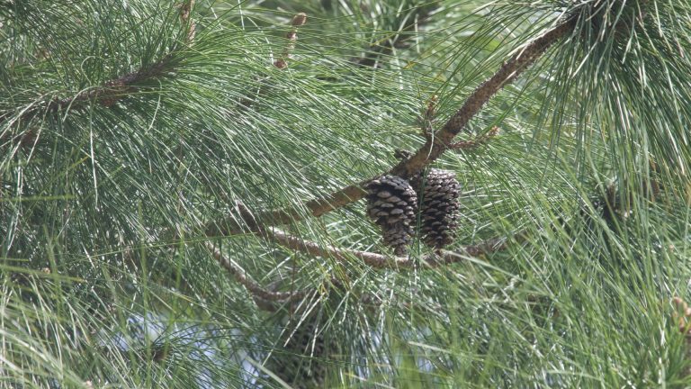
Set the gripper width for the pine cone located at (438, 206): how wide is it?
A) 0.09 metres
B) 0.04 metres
B
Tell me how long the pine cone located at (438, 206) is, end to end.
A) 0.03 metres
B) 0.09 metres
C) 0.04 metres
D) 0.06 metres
B
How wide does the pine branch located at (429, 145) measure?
0.02 metres
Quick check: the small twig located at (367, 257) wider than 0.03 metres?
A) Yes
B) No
B
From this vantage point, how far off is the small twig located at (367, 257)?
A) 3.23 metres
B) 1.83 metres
B
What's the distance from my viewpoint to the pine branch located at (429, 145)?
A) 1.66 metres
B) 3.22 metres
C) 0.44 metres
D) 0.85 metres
A
